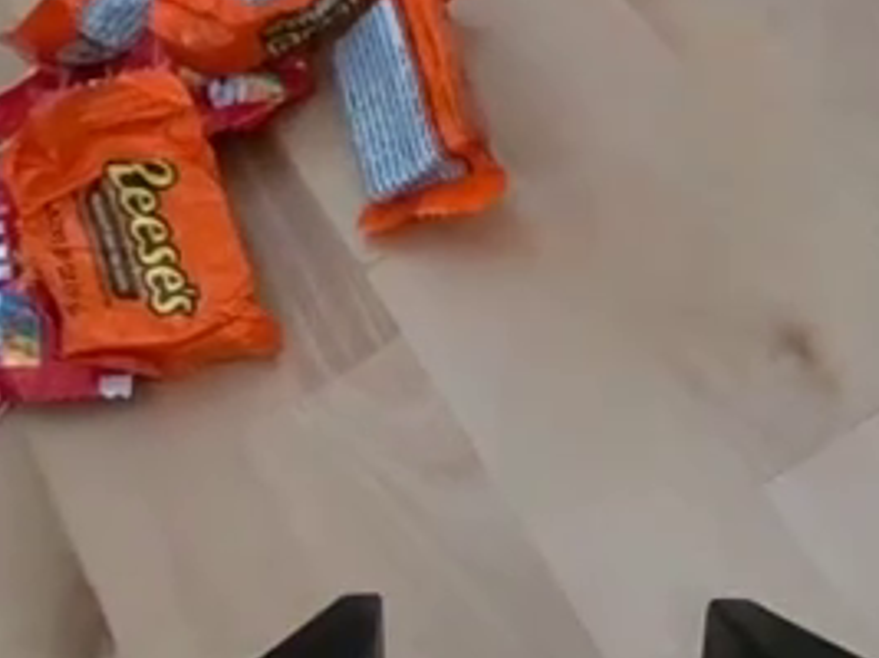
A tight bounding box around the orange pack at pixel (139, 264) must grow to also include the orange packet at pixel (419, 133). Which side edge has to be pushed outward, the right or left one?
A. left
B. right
B. right
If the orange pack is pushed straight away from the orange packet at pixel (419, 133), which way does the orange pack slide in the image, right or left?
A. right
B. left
B. left
